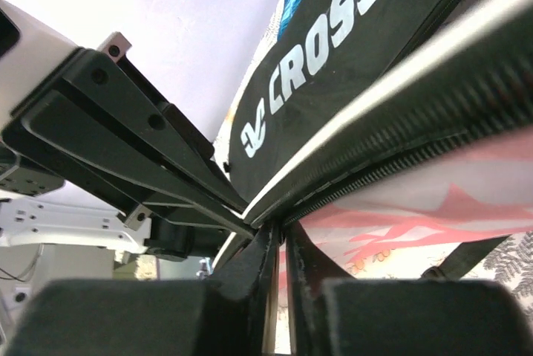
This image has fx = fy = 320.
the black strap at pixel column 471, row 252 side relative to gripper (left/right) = right
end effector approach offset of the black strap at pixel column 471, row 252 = 0.036 m
